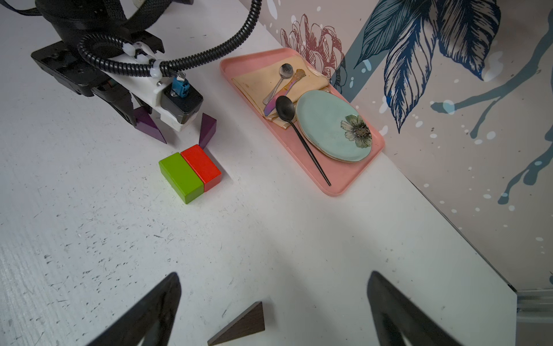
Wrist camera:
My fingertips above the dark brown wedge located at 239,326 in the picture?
Yes
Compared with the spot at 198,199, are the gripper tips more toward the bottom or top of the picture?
Bottom
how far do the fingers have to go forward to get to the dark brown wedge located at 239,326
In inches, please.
Approximately 2 in
